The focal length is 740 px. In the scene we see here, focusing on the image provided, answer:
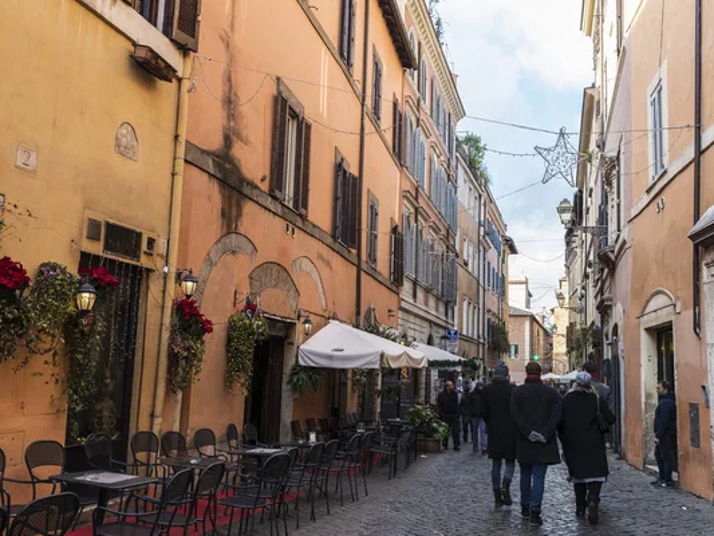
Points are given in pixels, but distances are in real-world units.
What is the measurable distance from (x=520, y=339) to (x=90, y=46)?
209 feet

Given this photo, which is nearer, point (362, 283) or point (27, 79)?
point (27, 79)

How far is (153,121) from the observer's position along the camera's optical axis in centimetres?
801

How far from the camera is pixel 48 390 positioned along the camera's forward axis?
6.53 meters

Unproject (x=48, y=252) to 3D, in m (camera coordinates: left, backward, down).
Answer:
(2.66, -6.46, -0.13)

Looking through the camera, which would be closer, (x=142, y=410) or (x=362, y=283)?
(x=142, y=410)

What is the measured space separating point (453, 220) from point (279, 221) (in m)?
20.2

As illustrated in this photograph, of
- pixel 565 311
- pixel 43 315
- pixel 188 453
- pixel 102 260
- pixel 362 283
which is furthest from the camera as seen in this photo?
pixel 565 311

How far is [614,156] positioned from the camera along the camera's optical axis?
17.8 meters

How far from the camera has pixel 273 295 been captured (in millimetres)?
11480

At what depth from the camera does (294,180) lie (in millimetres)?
12545

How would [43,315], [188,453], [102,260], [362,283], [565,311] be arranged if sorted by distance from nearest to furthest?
1. [43,315]
2. [102,260]
3. [188,453]
4. [362,283]
5. [565,311]

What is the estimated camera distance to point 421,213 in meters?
24.5

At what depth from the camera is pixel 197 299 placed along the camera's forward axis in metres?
8.91

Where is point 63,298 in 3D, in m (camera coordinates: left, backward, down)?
(2.47, -6.31, 0.25)

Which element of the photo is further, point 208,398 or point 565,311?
point 565,311

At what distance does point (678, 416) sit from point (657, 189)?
3689 mm

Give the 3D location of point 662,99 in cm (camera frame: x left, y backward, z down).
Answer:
(-497, -1195, -274)

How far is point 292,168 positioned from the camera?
41.2 ft

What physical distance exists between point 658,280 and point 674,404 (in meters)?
2.11

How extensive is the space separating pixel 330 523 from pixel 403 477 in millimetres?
4148

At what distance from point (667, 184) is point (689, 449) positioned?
159 inches

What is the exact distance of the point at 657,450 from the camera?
11.4m
